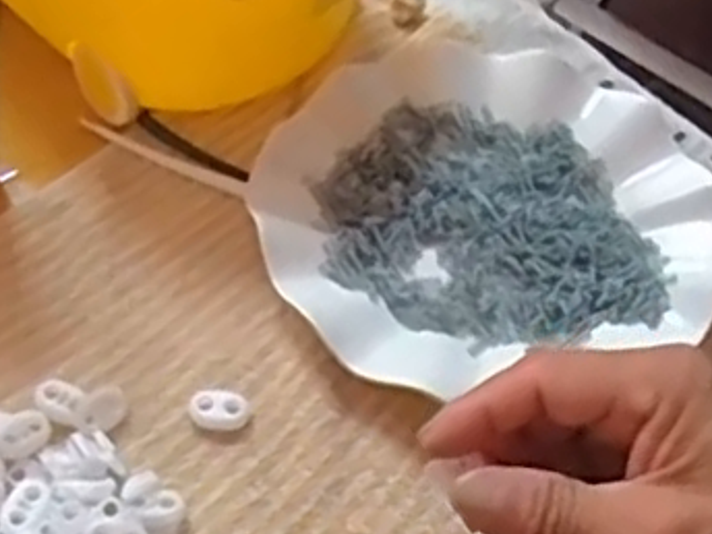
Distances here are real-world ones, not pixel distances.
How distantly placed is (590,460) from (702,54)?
125.9cm

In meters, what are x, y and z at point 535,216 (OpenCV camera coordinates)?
(0.074, -0.021, 0.489)

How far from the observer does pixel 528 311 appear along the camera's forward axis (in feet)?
1.53

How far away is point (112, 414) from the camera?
428mm

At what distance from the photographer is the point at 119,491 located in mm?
402

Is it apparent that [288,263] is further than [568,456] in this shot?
Yes

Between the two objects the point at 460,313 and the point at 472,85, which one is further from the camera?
the point at 472,85

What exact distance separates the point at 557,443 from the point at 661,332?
0.299ft

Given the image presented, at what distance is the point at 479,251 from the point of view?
48.0cm

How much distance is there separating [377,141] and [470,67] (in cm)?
6.2

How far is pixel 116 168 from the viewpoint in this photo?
1.647 feet

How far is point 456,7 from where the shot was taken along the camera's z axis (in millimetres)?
575

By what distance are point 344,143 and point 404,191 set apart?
0.114 feet

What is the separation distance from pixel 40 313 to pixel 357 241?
0.13 m

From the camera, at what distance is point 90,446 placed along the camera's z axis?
409mm

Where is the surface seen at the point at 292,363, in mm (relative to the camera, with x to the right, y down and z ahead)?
(-24, 37, 447)

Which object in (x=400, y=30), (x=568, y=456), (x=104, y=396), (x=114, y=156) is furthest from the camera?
(x=400, y=30)

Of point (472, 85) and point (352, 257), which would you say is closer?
point (352, 257)

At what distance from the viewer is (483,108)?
0.52 m

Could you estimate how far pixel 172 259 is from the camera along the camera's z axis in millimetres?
475

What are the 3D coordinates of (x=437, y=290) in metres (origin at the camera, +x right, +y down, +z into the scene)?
(0.033, 0.010, 0.470)

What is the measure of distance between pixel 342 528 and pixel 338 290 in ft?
0.31

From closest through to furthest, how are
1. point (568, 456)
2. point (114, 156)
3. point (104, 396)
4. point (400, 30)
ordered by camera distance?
point (568, 456) → point (104, 396) → point (114, 156) → point (400, 30)
